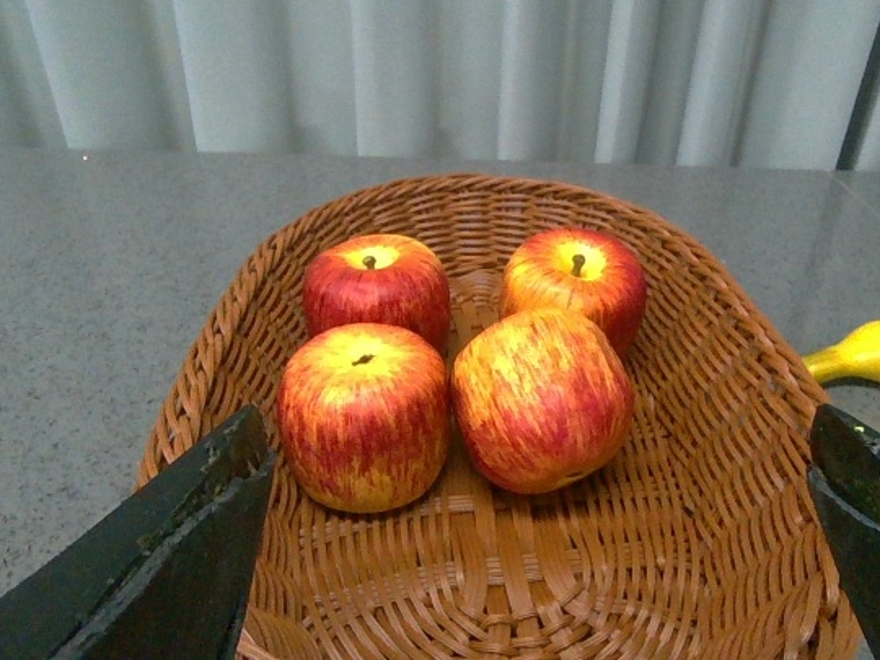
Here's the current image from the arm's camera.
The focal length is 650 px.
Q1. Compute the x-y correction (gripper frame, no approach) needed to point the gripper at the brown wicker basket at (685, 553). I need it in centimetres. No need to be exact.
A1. 7 to the right, 14 down

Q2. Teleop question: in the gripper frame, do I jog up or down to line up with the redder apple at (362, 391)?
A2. down

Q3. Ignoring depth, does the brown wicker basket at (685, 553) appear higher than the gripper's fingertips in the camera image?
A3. no

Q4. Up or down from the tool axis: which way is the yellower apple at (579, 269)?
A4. down

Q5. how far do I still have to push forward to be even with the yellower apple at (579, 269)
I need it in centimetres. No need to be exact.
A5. 19

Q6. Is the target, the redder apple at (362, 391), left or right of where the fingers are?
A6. left

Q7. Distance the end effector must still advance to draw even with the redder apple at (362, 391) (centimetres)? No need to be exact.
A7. 10

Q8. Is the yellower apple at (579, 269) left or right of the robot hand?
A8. right

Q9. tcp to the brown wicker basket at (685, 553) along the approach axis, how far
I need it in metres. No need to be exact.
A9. 0.08

